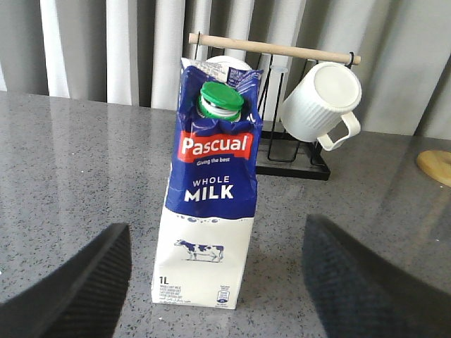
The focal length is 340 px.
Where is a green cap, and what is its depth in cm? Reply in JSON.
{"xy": [216, 93], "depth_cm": 22.9}
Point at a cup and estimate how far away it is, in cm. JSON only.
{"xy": [325, 98], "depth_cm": 43.6}
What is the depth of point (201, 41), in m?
0.472
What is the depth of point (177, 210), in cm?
24.4
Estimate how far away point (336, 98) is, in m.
0.438
